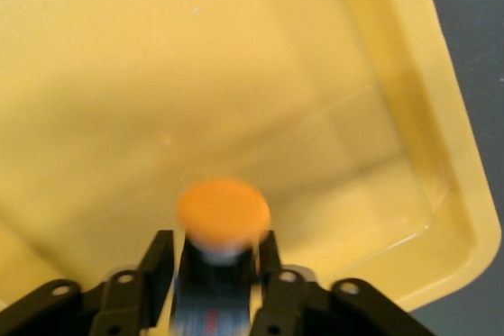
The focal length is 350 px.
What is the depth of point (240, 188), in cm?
15.0
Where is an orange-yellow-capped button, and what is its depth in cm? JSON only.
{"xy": [222, 210], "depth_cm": 14.0}
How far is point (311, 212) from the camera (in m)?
0.205
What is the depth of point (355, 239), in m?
0.216
